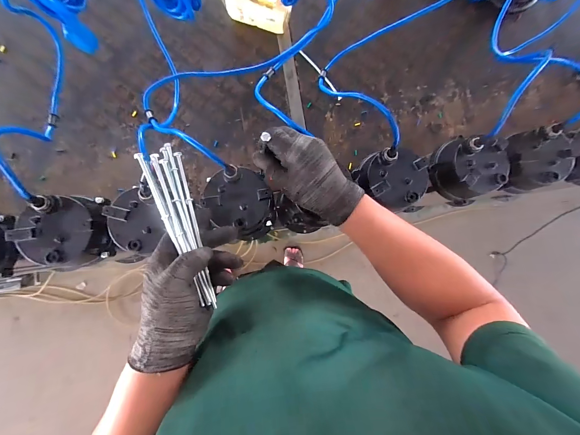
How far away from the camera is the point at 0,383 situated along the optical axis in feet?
4.359

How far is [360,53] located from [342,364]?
769mm

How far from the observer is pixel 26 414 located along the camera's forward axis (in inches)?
52.21

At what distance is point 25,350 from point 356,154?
1842 mm

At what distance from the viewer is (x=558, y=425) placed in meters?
0.181

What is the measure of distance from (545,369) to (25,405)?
211.3 centimetres

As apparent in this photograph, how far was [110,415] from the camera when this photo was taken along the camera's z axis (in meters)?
0.273

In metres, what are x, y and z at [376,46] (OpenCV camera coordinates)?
(0.246, -0.483, 0.726)

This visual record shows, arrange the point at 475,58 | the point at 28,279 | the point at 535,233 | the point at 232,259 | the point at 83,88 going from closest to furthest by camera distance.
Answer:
the point at 232,259, the point at 83,88, the point at 475,58, the point at 28,279, the point at 535,233

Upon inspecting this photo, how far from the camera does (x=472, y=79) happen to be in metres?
0.758

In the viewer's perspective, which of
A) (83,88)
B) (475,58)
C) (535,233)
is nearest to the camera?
(83,88)

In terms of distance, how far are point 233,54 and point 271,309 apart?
2.288 feet

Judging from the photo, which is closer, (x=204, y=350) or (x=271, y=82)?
(x=204, y=350)

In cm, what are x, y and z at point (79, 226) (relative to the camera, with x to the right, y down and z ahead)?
(-33.0, 1.5, 40.2)

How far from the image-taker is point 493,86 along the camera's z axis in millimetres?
772

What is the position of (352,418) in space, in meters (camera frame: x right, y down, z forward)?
(0.048, 0.153, 0.195)

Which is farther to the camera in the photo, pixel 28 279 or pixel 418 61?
pixel 28 279

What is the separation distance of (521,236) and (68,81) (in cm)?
208.5

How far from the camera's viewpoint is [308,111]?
70.5 cm

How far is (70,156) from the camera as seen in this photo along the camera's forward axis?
64.4cm

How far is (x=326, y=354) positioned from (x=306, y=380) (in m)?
0.032

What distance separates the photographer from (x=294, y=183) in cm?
33.1
